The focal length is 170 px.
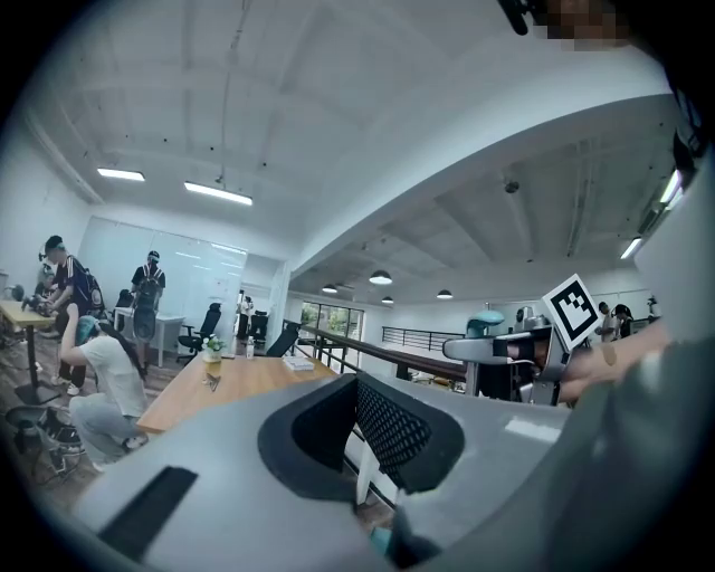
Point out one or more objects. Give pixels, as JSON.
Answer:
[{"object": "white table leg", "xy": [363, 478]}]

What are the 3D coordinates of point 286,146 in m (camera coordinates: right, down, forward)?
(-1.199, -2.383, 2.252)

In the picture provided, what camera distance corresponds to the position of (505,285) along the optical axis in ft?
15.031

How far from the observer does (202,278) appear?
9.100 feet

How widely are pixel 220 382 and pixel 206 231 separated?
12.380ft

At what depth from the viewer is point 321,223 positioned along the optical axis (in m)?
2.833

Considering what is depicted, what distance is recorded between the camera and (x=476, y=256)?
4.818 metres

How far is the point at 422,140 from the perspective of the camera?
43.86 inches

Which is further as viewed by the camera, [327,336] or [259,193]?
[259,193]

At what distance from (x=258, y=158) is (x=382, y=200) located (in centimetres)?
277.5

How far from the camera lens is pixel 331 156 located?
8.148 feet

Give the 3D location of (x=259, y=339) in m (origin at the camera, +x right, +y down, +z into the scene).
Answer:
(-2.845, 1.511, 4.422)

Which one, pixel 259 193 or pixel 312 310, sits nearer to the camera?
pixel 259 193

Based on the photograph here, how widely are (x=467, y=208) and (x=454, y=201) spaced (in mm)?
382

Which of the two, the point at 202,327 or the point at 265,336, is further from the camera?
the point at 265,336

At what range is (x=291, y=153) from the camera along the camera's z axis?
2.386 meters

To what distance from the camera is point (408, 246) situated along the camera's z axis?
15.866ft

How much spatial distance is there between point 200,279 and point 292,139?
10.457 ft
